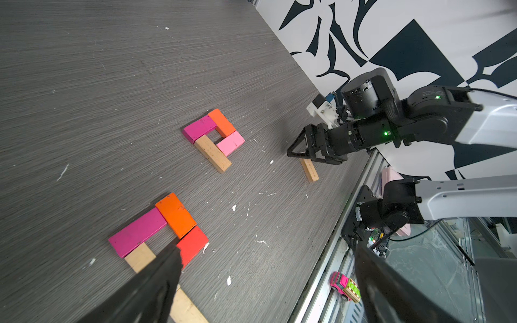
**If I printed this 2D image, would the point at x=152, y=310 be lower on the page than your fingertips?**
Yes

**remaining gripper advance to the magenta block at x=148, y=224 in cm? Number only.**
11.9

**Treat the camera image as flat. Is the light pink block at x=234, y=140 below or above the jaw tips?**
Above

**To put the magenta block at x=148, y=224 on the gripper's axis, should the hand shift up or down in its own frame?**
down

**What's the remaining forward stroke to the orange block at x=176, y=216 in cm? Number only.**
14.0

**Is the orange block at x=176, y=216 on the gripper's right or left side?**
left

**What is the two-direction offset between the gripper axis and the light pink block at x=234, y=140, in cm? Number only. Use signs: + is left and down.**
6.1, 5.7

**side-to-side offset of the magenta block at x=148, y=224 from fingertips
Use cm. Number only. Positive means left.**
15.9

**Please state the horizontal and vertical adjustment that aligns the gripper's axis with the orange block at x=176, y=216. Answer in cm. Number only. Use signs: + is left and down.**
13.0, 11.0

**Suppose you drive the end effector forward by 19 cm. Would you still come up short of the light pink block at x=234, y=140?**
Yes

